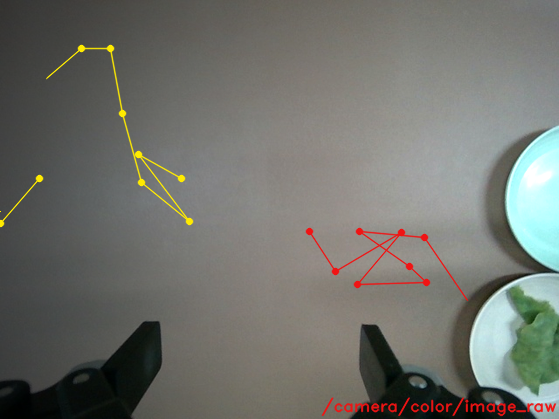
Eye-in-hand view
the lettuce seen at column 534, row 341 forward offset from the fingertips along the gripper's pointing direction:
10.1 inches
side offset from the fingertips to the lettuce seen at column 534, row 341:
13.1 inches to the right
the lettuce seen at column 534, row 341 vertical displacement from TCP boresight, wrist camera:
4.9 inches down
